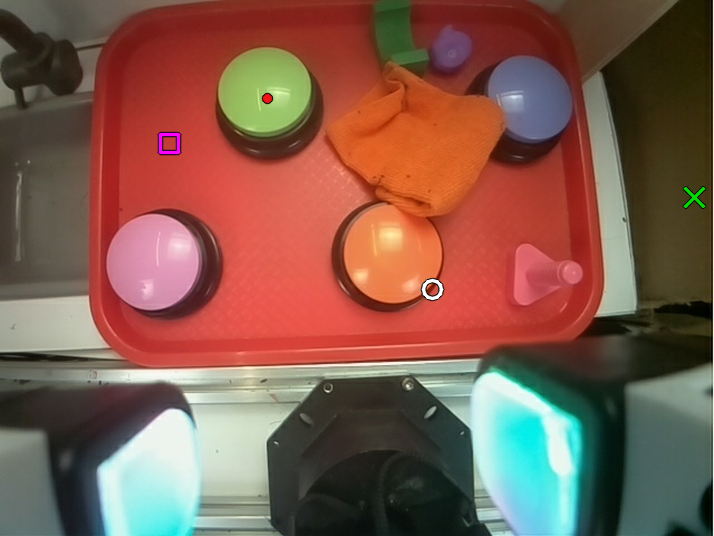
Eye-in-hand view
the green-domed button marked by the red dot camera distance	0.269m
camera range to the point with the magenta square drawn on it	0.298m
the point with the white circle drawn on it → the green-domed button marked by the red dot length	0.187m
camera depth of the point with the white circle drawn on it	0.271m
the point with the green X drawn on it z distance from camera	0.251m
